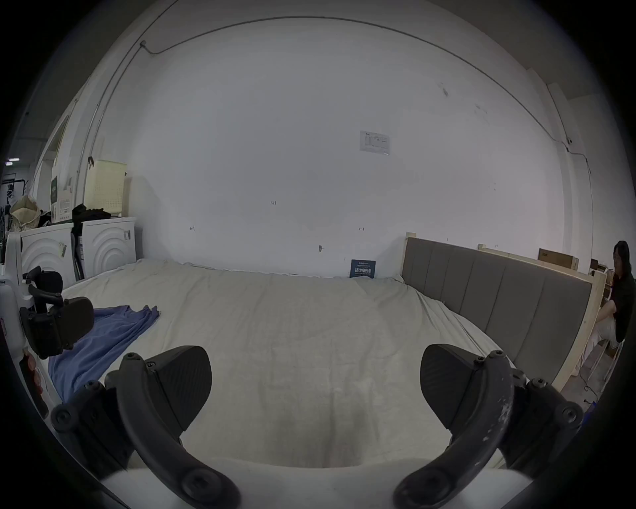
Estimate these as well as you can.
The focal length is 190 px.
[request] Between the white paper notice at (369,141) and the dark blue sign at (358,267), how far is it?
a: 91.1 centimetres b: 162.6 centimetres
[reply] a: 91.1 centimetres
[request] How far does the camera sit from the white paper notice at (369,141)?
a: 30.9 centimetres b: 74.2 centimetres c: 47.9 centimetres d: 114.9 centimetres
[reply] d: 114.9 centimetres
